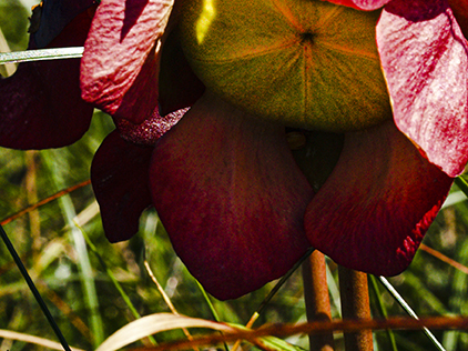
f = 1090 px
Tell me the distance from the viewpoint to the drooping red petal near (429,71). (Unit: mm) Return JSON.
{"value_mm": 129}
So how far away from us is the flower center disc near (284,52) in this picture (mm)? Return JSON.
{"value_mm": 137}
the depth at the point at (355,348) (mm)? Return JSON.
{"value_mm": 142}
camera to the point at (325,114) distance pls
(Unit: mm) Return JSON.
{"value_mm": 139}
depth from camera for the point at (389,193)
(Unit: mm) Return JSON.
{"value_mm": 135}
How far does the point at (191,127) lie from the point of view of this shot (mm)? Return JSON.
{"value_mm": 141}
